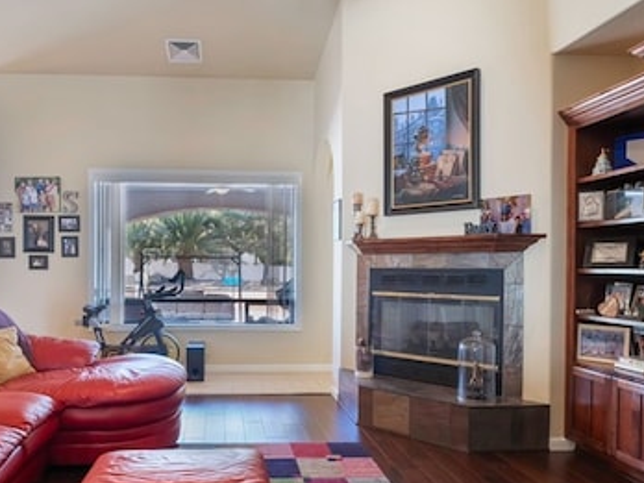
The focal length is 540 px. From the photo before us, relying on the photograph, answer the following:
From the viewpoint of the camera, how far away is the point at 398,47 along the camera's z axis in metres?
4.43

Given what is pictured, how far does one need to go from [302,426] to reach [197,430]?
0.81 metres

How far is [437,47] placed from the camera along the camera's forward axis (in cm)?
424

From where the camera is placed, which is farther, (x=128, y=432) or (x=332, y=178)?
(x=332, y=178)

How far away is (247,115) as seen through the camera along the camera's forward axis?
6.01 m

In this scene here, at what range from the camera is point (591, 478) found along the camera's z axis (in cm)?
332

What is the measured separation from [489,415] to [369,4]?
3.32 metres

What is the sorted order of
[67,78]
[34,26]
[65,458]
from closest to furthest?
[65,458]
[34,26]
[67,78]

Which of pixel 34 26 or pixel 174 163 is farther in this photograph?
pixel 174 163

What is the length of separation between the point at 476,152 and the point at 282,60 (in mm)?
2609

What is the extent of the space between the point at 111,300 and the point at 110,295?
0.21 feet

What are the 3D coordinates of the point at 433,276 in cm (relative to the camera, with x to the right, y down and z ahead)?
(82, 28, 424)

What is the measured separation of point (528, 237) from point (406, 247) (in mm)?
844

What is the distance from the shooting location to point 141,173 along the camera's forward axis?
569 centimetres

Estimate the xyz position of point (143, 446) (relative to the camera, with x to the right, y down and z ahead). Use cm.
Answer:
(-109, 125, 307)

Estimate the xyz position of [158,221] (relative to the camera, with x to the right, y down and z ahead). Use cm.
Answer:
(-188, -23, 591)

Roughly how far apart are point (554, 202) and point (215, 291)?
3637 millimetres

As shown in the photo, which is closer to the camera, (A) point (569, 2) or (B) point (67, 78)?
(A) point (569, 2)

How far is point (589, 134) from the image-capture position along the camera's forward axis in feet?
12.6

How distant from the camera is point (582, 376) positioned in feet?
12.1

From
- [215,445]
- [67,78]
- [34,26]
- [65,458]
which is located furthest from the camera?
[67,78]

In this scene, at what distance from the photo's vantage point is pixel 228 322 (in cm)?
599

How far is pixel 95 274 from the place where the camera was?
18.3 ft
